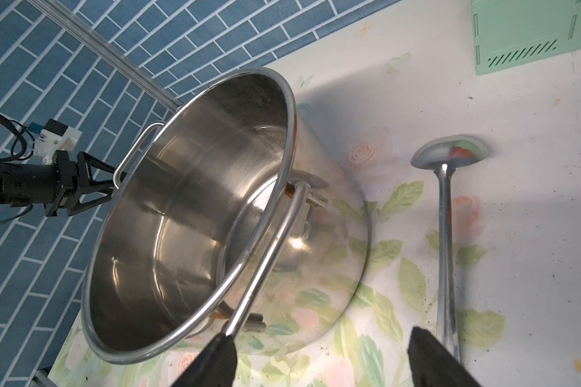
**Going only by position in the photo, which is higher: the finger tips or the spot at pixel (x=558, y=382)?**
the finger tips

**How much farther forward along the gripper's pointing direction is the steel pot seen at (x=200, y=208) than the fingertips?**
10.7 inches

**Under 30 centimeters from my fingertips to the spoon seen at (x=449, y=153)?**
yes

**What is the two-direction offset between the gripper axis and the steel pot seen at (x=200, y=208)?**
left 6.7 inches, down 4.1 inches

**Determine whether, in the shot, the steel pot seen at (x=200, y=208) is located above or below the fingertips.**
above

